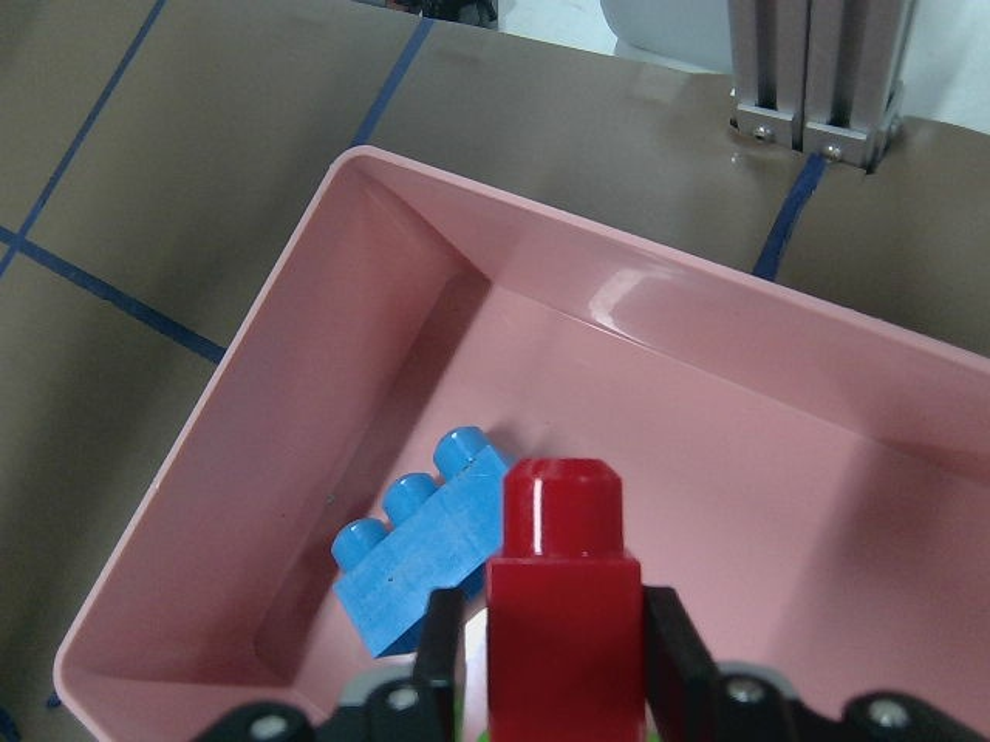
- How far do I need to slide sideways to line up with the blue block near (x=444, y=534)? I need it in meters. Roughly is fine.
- 0.03 meters to the left.
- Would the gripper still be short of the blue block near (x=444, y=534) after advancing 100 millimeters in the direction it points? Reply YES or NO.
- YES
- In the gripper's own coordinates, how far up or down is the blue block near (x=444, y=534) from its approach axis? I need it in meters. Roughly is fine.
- 0.03 meters down.
